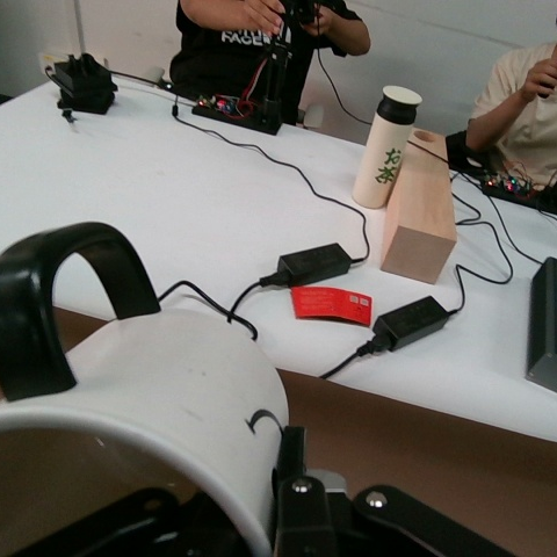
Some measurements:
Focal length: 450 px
[request] Edge to edge, how wide is the bottle seen at (395, 115) (cm)? Reply in plain English.
[reply] Maybe 6.6 centimeters.
[request] If you measured the bottle seen at (395, 115) with a tape, what would you get along its longest side (cm)? Reply in plain English.
[reply] About 21.9 centimeters.
